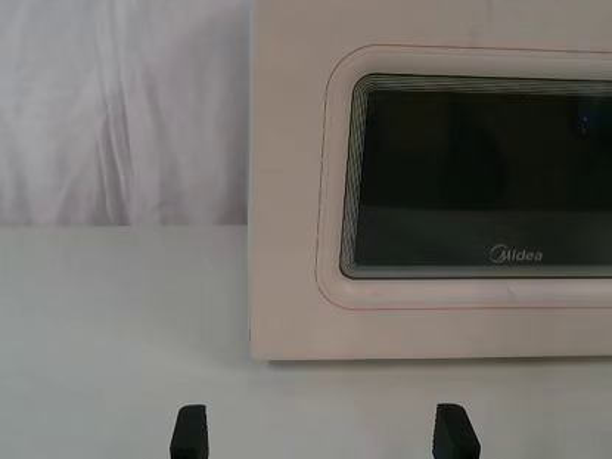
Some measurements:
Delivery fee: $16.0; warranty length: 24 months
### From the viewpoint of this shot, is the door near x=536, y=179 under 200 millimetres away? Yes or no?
No.

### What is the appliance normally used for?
It is normally used for heating or cooking food.

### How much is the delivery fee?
$16.0

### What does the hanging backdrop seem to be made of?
White fabric

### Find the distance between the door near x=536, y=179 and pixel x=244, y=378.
226 millimetres.

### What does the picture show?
A pale pinkish Midea microwave with a dark window sits on a white surface in front of a white curtain, with two black gripper tips at the bottom edge.

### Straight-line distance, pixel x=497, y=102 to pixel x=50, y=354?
342 millimetres.

